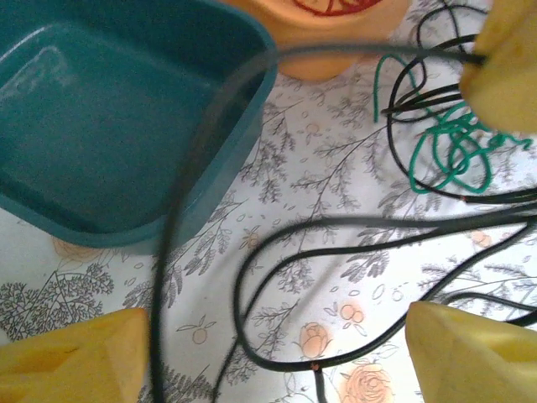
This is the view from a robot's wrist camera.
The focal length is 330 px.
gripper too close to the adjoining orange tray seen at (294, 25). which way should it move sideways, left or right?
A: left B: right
A: left

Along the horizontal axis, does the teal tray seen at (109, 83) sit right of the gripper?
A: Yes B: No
B: No

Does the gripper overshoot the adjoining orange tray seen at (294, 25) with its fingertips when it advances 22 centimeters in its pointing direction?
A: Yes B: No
A: Yes

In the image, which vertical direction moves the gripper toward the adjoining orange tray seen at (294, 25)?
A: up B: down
A: up

